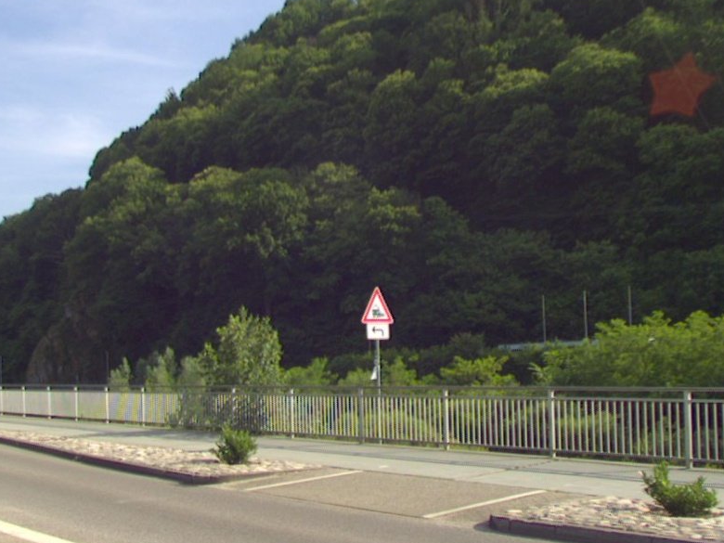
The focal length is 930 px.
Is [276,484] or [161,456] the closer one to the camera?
[276,484]

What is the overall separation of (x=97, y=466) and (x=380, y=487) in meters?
6.55

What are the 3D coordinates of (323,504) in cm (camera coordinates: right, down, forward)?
(-52, 301, 1214)

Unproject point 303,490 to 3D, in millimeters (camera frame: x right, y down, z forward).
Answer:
(-895, 3191, 13660)

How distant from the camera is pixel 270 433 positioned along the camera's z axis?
22.6 meters

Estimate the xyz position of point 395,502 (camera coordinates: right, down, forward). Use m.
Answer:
(0.44, 2.99, 12.28)

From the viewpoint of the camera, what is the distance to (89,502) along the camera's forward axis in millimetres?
11989

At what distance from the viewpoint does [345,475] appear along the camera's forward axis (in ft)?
49.7

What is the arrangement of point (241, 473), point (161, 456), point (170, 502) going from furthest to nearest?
point (161, 456) → point (241, 473) → point (170, 502)

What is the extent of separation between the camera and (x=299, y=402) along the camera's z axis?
21.2m

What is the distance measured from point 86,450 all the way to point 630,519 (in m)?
14.0

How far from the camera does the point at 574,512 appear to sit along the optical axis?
10498mm

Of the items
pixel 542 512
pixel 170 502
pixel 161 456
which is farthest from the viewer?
pixel 161 456

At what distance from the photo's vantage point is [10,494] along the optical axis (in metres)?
12.9

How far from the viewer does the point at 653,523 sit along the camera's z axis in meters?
9.57

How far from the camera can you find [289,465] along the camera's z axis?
54.8 feet

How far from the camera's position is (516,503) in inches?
468

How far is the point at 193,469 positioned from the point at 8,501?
4.24 meters

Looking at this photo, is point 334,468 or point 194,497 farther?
point 334,468

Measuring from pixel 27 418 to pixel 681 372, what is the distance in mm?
36930

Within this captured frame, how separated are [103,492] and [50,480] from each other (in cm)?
228

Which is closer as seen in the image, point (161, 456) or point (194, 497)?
point (194, 497)

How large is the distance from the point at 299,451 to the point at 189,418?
21.6 feet
